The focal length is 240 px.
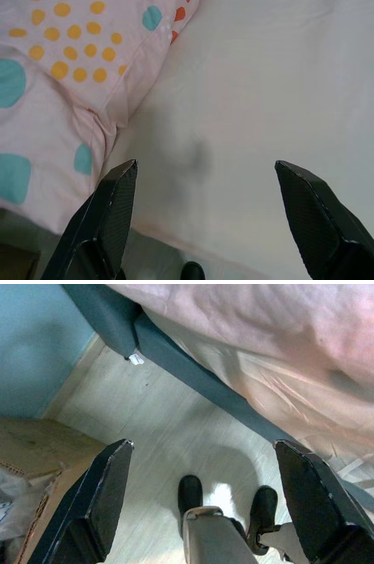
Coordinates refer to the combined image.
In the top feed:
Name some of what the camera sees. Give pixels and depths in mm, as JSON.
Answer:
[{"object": "pillow", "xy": [64, 75], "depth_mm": 217}]

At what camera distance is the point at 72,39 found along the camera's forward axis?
0.220 m

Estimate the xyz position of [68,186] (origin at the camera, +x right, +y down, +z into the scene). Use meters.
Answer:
(-0.101, 0.042, 0.202)

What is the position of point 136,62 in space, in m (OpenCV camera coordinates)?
(-0.055, -0.082, 0.258)

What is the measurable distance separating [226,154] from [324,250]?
19.7cm

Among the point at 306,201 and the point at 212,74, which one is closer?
the point at 306,201

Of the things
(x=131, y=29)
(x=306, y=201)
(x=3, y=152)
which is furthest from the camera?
(x=131, y=29)

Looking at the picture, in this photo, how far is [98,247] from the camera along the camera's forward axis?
0.067m

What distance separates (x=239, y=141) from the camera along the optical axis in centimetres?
27.2

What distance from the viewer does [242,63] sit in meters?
0.297

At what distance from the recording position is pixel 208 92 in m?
0.292

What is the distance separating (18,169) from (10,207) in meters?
0.036

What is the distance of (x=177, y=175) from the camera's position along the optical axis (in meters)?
0.269

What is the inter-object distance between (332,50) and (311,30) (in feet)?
0.117

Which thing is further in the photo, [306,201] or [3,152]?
[3,152]

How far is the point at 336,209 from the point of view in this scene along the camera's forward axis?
0.074m

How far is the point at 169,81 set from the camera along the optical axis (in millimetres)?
300

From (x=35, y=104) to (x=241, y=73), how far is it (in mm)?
224
